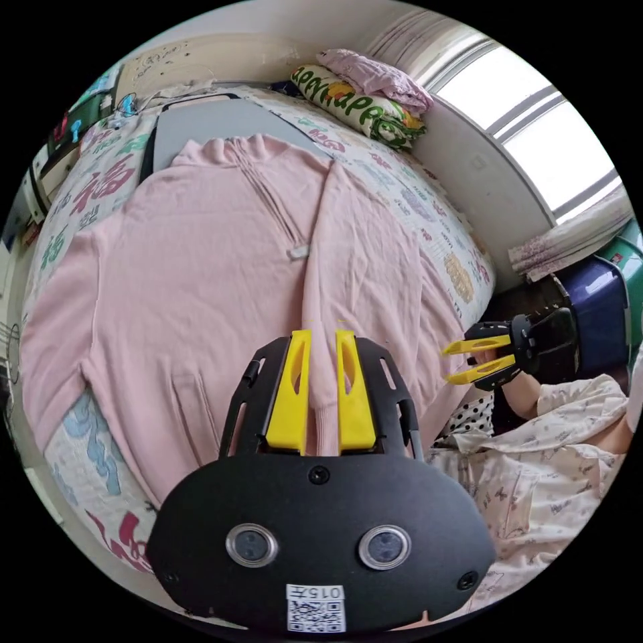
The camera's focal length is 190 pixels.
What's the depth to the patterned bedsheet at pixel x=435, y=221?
~703 mm
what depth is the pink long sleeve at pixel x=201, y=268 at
~233 mm
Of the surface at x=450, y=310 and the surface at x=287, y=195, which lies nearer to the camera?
the surface at x=287, y=195
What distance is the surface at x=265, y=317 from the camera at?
~253 mm
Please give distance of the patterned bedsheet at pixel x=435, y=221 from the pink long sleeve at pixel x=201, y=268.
~939 mm
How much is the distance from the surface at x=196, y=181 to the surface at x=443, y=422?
~747 mm
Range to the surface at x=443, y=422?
~339 mm
